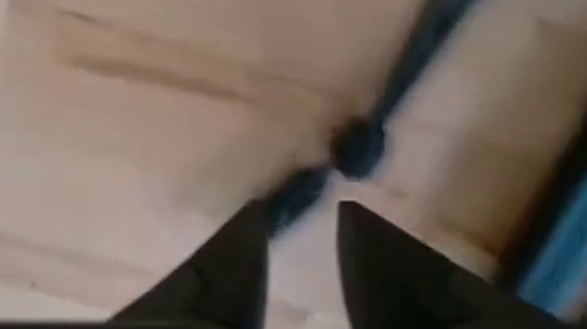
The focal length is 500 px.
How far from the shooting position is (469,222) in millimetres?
207

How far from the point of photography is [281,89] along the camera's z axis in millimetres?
177

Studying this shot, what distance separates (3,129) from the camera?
0.175 m

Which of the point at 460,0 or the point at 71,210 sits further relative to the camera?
the point at 71,210

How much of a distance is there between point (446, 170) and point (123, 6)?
0.133 m

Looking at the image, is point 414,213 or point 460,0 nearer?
point 460,0

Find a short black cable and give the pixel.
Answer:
[394, 94]

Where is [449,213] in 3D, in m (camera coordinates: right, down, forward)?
(0.062, 0.019, 0.204)

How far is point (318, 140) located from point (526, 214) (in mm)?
91

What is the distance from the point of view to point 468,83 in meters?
0.182

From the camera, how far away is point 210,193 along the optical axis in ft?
0.632

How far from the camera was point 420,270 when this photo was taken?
75 mm

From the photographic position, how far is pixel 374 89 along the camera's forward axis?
180mm

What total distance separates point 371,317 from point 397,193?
0.116m

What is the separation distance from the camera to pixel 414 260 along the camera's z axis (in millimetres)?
79

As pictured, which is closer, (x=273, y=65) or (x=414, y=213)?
(x=273, y=65)

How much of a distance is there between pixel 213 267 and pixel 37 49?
0.429 ft

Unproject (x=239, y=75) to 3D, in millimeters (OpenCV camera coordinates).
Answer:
(-19, -32, 174)
